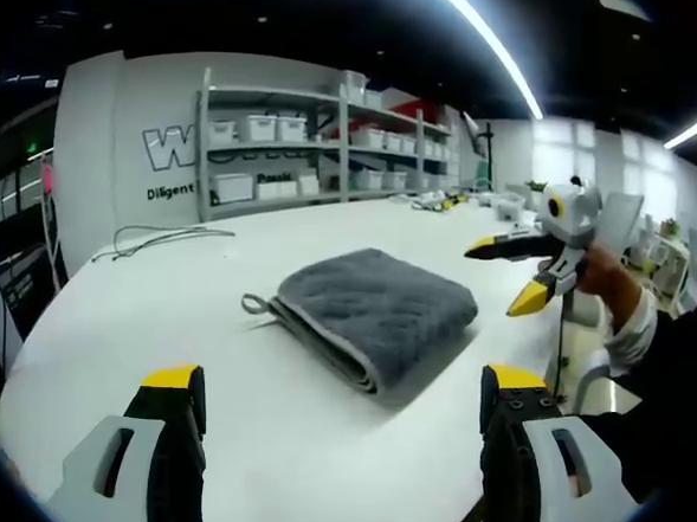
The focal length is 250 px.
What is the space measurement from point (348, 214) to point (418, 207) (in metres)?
0.416

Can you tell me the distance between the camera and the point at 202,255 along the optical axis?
0.560 m

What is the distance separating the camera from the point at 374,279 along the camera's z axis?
0.879ft

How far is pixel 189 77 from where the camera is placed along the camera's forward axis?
179.5cm

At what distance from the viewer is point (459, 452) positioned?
0.128 m

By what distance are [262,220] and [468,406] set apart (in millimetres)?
986

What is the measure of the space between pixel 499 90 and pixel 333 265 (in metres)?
5.188

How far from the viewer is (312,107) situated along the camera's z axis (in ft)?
8.794

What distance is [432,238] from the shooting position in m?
0.685

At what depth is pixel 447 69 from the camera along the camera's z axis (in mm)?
2846

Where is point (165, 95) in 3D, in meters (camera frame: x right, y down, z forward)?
(-1.927, -1.762, 1.689)

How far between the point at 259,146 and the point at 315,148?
1.053 metres

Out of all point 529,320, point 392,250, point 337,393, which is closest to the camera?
point 337,393

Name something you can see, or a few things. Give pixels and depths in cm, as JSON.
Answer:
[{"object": "bench", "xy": [195, 308], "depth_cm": 31.7}, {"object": "folded towel", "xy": [373, 320], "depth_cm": 20.8}]

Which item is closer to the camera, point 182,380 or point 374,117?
point 182,380

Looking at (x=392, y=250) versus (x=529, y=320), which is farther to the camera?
(x=392, y=250)

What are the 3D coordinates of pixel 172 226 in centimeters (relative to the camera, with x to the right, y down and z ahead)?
(-186.3, -36.3, 218.1)

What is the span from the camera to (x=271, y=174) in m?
2.813
